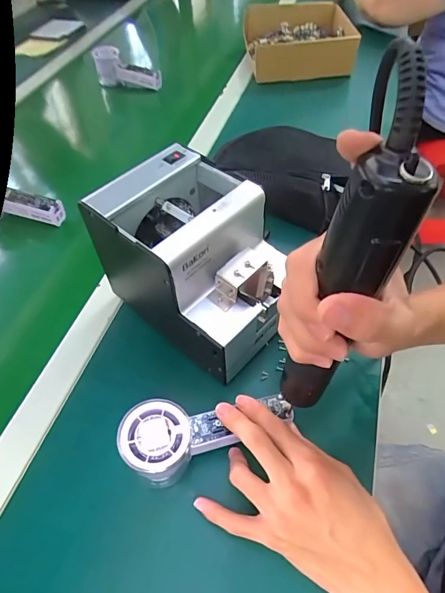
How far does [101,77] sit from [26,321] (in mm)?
614

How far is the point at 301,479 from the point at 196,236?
0.204m

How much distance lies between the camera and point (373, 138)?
0.177 m

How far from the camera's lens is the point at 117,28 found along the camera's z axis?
1482 mm

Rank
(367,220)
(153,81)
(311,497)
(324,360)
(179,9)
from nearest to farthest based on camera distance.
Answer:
(367,220), (324,360), (311,497), (153,81), (179,9)

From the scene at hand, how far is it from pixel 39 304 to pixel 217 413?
36.2cm

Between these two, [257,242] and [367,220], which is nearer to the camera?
[367,220]

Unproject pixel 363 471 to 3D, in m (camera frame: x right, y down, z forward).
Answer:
(0.119, 0.147, 0.331)

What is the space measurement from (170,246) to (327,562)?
0.845ft

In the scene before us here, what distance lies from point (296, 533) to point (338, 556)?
31 millimetres

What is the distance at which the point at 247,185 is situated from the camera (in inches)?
14.25

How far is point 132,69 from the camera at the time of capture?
0.842m

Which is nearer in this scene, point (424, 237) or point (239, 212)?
point (239, 212)

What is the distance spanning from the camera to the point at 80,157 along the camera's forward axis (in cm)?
153.3

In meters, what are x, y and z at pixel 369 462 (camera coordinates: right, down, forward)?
(0.126, 0.143, 0.338)

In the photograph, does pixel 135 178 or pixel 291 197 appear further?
pixel 291 197

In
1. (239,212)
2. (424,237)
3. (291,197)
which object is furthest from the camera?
(424,237)

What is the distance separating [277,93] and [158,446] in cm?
75.4

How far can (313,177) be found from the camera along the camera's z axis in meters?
0.515

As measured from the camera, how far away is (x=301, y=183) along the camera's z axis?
517 millimetres

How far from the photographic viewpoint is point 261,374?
15.89 inches

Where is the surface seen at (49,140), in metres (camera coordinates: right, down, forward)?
(-0.622, -0.564, 1.416)

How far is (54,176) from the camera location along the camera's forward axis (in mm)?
1528
